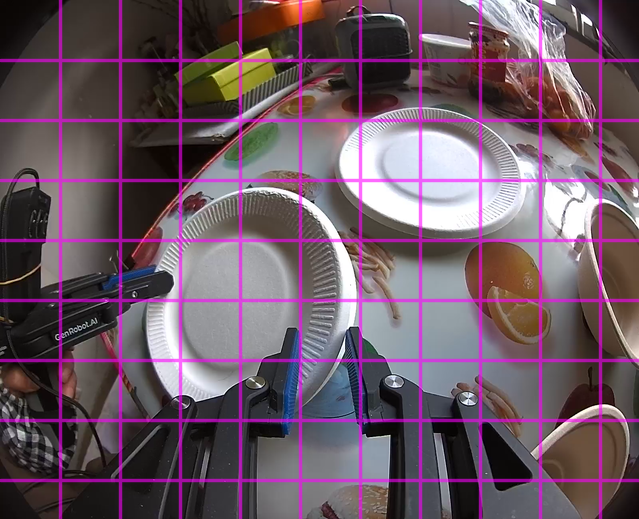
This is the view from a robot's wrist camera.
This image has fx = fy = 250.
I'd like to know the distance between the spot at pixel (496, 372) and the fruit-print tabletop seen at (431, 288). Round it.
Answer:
Best guess: 0.07 meters.
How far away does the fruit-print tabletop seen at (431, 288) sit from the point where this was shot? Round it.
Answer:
0.15 meters.
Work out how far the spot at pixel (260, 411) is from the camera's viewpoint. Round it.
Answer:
Its depth is about 0.07 meters.
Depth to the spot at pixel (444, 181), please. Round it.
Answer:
Somewhere near 0.18 meters.
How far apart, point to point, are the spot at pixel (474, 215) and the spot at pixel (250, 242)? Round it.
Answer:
Straight line: 0.17 meters.
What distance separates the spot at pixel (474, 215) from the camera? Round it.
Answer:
Its depth is about 0.15 meters.
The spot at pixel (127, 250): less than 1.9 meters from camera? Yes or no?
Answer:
yes
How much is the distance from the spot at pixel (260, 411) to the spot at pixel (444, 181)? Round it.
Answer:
Estimated: 0.21 meters.
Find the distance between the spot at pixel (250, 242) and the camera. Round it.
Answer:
The depth is 0.18 meters.
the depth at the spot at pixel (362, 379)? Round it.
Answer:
0.08 meters from the camera.
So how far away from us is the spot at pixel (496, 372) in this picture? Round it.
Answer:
Somewhere near 0.11 meters.
